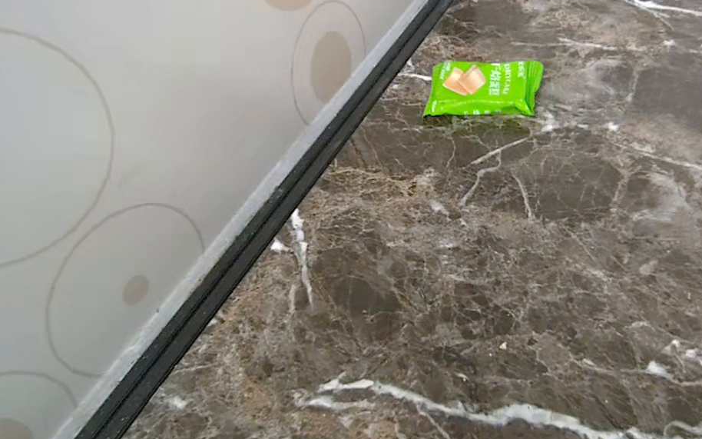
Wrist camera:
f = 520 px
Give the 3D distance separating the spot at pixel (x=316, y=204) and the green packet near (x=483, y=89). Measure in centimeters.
13.7 centimetres or so.
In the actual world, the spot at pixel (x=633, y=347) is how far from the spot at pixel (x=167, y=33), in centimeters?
That's roughly 30.6 centimetres.
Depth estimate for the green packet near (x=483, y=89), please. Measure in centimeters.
I'd estimate 35.1 centimetres.
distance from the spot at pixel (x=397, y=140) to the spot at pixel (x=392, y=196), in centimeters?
4.9 centimetres or so.
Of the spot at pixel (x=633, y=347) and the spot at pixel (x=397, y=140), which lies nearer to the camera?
Going with the spot at pixel (x=633, y=347).
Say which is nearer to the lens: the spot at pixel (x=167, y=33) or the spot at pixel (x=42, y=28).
Looks like the spot at pixel (x=42, y=28).
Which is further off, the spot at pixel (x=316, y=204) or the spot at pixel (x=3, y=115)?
Probably the spot at pixel (x=316, y=204).
